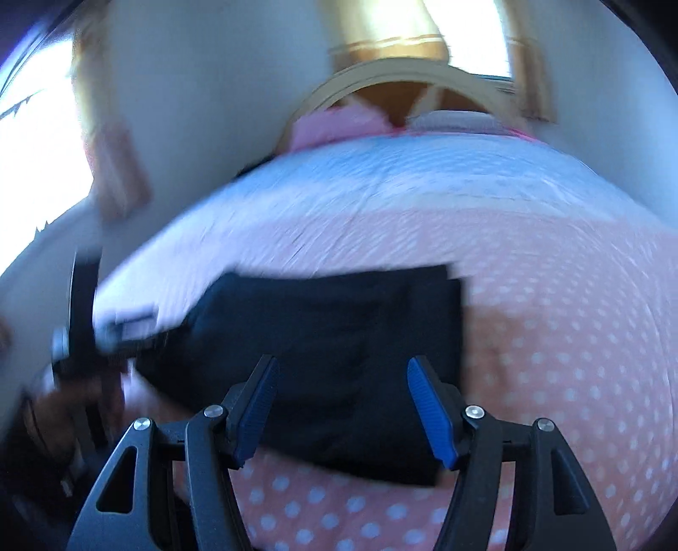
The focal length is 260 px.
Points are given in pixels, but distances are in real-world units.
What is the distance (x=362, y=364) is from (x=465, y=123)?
156.3 centimetres

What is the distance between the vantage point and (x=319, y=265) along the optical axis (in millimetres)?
295

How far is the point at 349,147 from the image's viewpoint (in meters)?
1.042

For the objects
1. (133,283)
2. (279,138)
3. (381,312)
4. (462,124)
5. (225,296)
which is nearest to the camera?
(381,312)

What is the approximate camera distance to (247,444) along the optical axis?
0.065 meters

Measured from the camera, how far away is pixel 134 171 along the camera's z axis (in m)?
1.116

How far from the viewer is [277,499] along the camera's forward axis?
0.359ft

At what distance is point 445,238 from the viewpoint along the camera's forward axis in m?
0.278

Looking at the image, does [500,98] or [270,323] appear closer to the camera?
[270,323]

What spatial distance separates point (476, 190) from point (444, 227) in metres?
0.166

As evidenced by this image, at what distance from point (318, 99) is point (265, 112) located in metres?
0.492

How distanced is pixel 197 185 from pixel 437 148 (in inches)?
68.83

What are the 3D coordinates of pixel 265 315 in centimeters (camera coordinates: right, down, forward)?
(-6.8, 2.2, 22.3)

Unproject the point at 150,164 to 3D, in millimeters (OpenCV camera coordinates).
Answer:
(-1292, -859, 1248)

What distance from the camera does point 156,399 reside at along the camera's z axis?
0.596 ft

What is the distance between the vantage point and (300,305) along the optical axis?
0.228 m

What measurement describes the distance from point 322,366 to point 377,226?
0.223 metres

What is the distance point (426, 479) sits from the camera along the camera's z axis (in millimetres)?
110

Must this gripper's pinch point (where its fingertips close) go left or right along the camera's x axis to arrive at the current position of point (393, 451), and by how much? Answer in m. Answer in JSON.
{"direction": "right", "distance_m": 0.027}

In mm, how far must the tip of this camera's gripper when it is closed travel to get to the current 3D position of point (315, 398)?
48

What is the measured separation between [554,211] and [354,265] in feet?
1.071

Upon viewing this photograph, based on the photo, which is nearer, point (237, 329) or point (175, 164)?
point (237, 329)

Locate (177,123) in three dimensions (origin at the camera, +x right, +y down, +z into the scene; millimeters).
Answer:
(-1243, -1277, 1374)

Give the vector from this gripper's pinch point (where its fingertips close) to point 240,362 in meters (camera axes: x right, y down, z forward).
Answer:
(-0.080, 0.019, 0.058)

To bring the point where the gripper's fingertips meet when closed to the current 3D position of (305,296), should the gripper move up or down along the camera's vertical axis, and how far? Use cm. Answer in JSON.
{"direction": "up", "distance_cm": 3.2}

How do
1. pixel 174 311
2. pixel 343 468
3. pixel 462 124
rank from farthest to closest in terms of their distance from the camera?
pixel 462 124 → pixel 174 311 → pixel 343 468

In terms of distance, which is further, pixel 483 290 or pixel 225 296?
pixel 225 296
